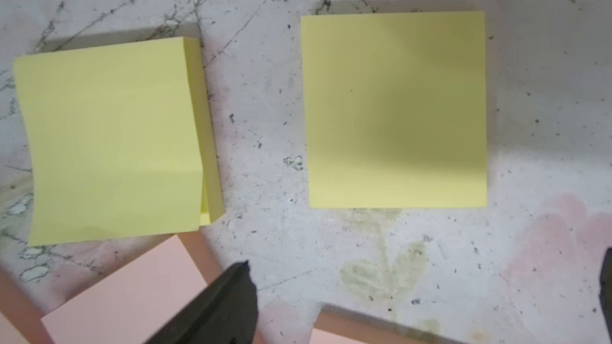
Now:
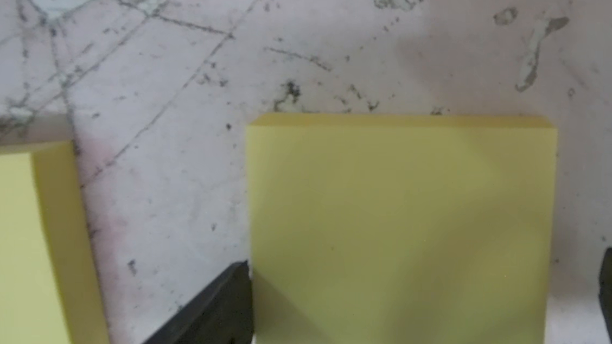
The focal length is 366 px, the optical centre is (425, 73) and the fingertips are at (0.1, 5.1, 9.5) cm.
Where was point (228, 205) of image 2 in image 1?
[289, 77]
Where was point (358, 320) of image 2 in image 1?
[368, 135]
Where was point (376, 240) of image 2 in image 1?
[377, 83]
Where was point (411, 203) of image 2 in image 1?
[397, 58]
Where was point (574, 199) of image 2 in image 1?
[506, 67]
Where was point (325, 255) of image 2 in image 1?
[347, 93]
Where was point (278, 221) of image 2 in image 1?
[318, 77]
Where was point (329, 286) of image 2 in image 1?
[348, 117]
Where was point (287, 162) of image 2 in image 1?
[324, 36]
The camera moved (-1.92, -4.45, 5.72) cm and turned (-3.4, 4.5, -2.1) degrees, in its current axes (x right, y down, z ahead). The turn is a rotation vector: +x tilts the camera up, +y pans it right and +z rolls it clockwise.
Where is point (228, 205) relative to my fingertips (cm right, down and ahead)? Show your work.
In image 1: (289, 77)
Lens distortion: small
Without the rotation = (289, 77) rotated by (3.4, -4.5, 2.1) degrees = (255, 49)
Shift in y = 49 - 205 = -156 px
Pixels from centre = 49 - 73 = -24 px
Depth = (focal length · move down - pixels from centre · move ahead) / shift = (366 · (-4.45) - (-24) · 5.72) / (-156) = (-1628.7 - (-137.28)) / (-156) = -1491.42 / (-156) = 9.6 cm
Right of the camera ≈ -5.1 cm
Down from the camera ≈ 3.2 cm
Offset = (right, down, depth) - fingertips = (-5.1, 3.2, 9.6) - (0.1, 5.1, 9.5) = (-5.2, -1.9, 0.1) cm
Would closing now pinch that exact spot? no
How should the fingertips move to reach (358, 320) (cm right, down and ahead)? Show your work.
In image 1: (368, 135)
Lens distortion: small
Without the rotation = (368, 135) rotated by (3.4, -4.5, 2.1) degrees = (337, 111)
Shift in y = 111 - 320 = -209 px
Pixels from centre = 111 - 73 = 38 px
Depth = (focal length · move down - pixels from centre · move ahead) / shift = (366 · (-4.45) - 38 · 5.72) / (-209) = (-1628.7 - 217.36) / (-209) = -1846.06 / (-209) = 8.8 cm
Right of the camera ≈ -1.6 cm
Down from the camera ≈ 5.6 cm
Offset = (right, down, depth) - fingertips = (-1.6, 5.6, 8.8) - (0.1, 5.1, 9.5) = (-1.7, 0.5, -0.7) cm
Would closing now pinch that exact spot? yes
